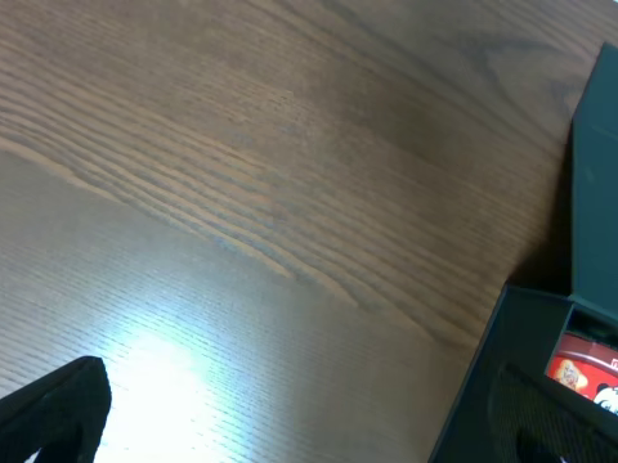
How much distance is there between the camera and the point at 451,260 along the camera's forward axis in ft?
1.23

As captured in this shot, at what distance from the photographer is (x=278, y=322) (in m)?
0.36

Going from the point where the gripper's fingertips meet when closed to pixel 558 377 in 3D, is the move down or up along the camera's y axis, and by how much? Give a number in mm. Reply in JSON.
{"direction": "down", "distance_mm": 69}

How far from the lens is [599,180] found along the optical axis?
36.0 cm

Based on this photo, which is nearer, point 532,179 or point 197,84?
point 197,84

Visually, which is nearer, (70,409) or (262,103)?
(70,409)

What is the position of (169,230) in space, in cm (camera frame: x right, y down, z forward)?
(-11.8, -0.1, 34.8)

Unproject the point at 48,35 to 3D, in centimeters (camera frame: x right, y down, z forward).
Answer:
(-21.6, -16.3, 33.7)

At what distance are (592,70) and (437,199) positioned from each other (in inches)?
7.53

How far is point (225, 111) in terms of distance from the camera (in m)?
0.35

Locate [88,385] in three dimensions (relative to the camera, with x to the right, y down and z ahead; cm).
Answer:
(-4.7, 3.3, 8.7)

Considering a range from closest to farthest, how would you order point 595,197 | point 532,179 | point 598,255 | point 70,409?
point 70,409 → point 598,255 → point 595,197 → point 532,179

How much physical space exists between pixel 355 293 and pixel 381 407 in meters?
0.10

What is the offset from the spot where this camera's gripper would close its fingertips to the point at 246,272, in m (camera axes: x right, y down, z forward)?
(-0.050, 0.001, 0.261)

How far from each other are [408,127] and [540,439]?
32.2 centimetres

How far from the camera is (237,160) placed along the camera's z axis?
1.162 ft

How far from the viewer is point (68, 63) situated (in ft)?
1.11

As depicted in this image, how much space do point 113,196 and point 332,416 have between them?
0.27 metres

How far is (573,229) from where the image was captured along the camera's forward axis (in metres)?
0.33

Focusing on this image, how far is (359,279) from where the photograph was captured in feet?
1.20

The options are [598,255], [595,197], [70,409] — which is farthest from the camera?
[595,197]

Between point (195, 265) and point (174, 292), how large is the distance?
0.094 feet

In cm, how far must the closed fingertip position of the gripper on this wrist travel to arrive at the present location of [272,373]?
27.9

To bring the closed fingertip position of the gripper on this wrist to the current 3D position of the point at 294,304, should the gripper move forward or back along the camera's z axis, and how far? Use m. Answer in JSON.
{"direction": "forward", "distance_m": 0.265}

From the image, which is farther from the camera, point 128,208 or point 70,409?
point 128,208

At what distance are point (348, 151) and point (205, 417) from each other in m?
0.26

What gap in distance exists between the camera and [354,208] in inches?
14.38
